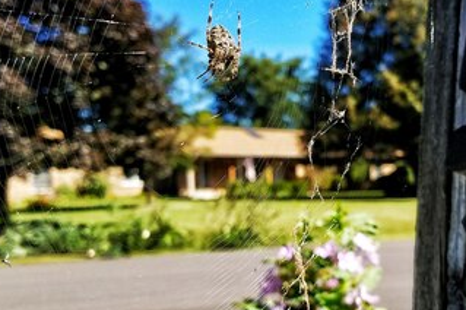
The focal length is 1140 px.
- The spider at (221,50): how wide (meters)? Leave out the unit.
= 0.015
